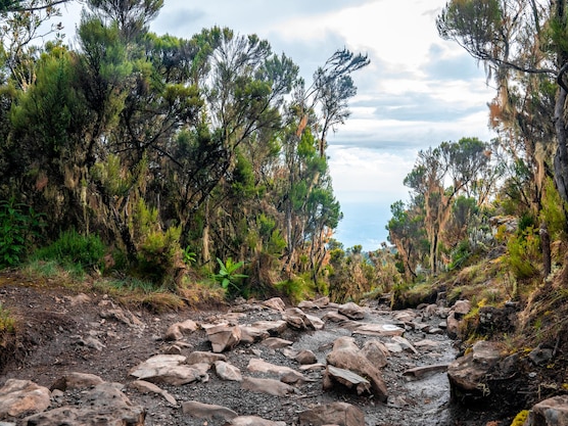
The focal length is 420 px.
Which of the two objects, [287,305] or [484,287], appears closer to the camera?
[484,287]

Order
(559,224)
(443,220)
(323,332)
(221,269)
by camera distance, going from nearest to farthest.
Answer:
(559,224) → (323,332) → (221,269) → (443,220)

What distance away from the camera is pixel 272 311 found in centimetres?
850

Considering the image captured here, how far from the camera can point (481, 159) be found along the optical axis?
2145 centimetres

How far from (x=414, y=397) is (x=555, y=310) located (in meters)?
1.63

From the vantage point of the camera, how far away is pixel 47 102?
7.55 m

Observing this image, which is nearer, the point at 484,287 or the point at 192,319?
the point at 192,319

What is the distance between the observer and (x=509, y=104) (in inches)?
345

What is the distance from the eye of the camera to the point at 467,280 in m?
11.0

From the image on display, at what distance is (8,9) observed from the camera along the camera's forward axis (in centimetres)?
473

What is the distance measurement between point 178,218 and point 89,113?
12.4ft

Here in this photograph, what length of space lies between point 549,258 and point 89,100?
309 inches

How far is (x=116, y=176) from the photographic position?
8.23 m

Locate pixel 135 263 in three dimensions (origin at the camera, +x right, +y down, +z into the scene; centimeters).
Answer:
(-300, 101, 843)

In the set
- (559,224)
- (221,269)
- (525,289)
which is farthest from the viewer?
(221,269)

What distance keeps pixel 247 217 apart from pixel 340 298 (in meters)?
6.30

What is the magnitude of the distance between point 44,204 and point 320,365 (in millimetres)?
6304

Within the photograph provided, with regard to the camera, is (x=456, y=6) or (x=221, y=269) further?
(x=221, y=269)

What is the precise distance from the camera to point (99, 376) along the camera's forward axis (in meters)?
4.49

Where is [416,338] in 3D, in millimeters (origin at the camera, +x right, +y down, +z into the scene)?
(2274, 2160, 7157)

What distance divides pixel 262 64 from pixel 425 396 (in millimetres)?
11288

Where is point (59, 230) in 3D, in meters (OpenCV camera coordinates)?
(-4.39, 0.34, 8.19)

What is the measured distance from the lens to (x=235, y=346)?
5.74 meters
